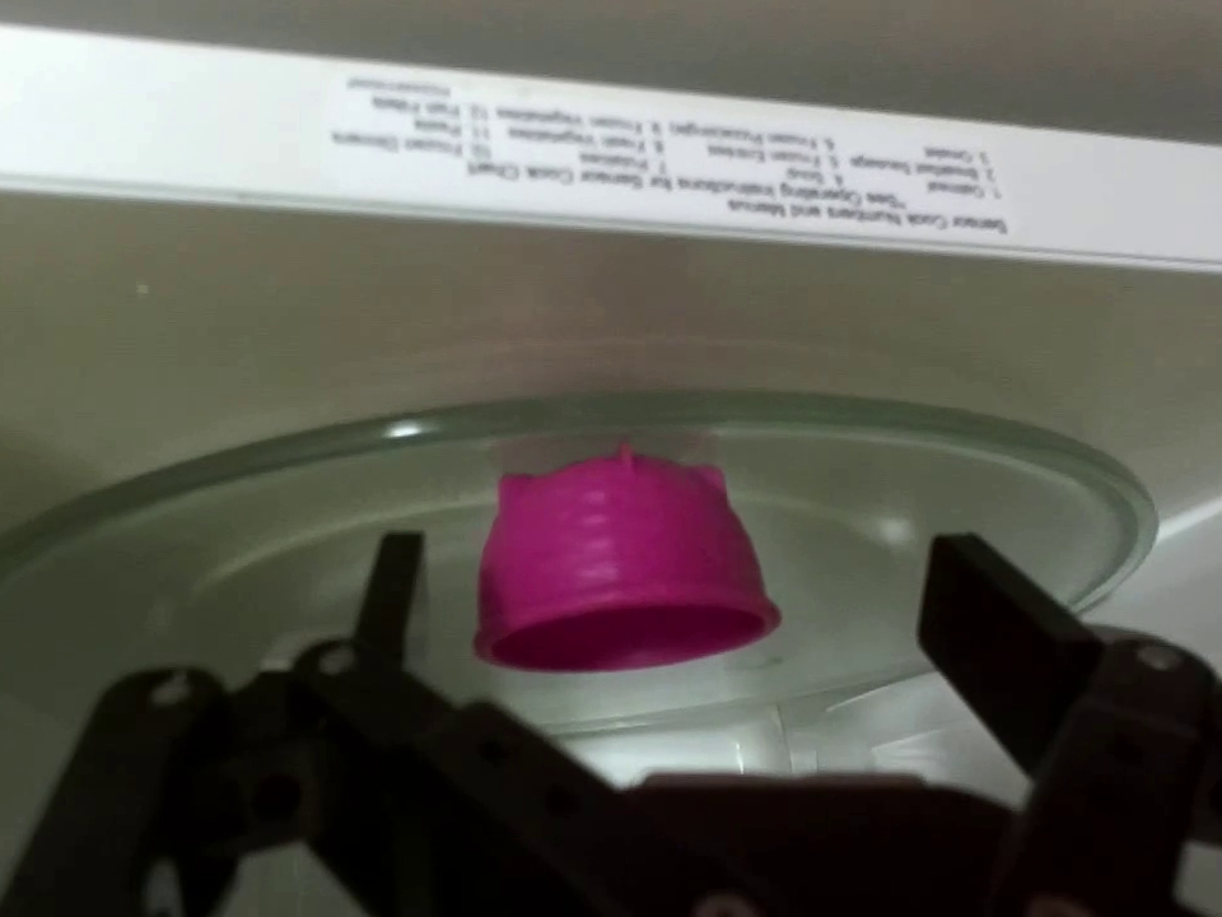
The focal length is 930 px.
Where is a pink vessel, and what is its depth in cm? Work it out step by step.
Pixel: (623, 562)
Opposite edges: (478, 593), (746, 531)
Size in pixels = √((746 − 478)² + (593 − 531)²) = 275 px
Real size ≈ 5.3 cm
Depth = focal length × real size / size in pixels = 930 × 5.3 / 275 = 17.9 cm
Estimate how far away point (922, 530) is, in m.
0.25
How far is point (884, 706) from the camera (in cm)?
47.8
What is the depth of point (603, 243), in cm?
15.7
